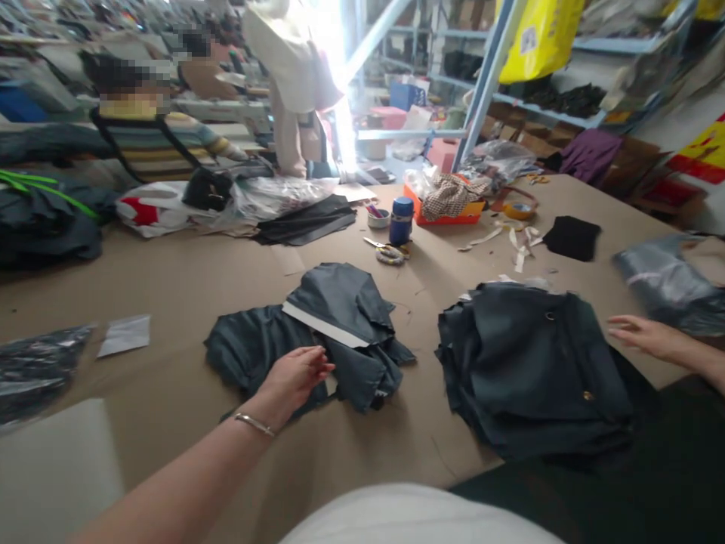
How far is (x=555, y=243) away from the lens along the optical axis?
0.792m

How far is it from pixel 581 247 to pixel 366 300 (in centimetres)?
86.9

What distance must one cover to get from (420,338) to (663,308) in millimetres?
654

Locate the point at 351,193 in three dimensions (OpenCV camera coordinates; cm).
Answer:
(-3.8, -43.0, 101.6)

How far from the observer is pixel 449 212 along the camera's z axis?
0.791 meters

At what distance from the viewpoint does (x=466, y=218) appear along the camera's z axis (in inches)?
34.04

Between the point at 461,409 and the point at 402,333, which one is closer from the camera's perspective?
the point at 461,409

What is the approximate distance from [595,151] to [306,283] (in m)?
2.266

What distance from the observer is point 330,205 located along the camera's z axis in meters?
0.963

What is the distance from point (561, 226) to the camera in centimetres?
88.9

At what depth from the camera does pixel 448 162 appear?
1201mm

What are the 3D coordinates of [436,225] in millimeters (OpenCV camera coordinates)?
(283, -233, 869)

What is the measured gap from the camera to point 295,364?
0.368m

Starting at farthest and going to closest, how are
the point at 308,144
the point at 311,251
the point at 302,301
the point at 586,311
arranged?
the point at 308,144 → the point at 311,251 → the point at 302,301 → the point at 586,311

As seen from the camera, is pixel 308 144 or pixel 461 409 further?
pixel 308 144

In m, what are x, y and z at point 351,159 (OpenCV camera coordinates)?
(-0.037, -0.622, 1.023)

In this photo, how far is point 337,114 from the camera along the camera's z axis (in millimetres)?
856

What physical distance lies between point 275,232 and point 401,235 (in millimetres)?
418

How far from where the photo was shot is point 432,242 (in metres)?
0.808

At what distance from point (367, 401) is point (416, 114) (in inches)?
83.66

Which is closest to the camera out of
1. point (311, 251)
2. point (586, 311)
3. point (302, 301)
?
point (586, 311)

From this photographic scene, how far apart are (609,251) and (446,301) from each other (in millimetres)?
748
